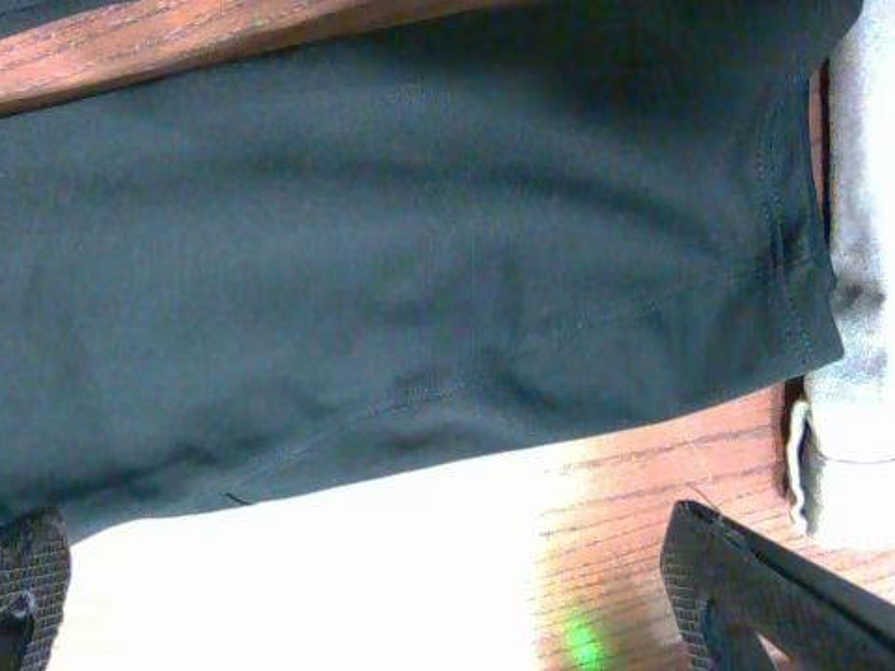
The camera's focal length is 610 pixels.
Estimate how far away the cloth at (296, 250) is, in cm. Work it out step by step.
Physical span ≈ 13.5 cm
Endpoints: (254, 60), (349, 482)
Span in the image = √((349 - 254)² + (482 - 60)²) = 433 px
Depth = focal length · physical span / span in the image = 610 · 13.5 / 433 = 19.0 cm
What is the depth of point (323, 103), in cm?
16.5
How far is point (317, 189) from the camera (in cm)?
17.3
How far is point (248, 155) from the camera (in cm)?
17.0
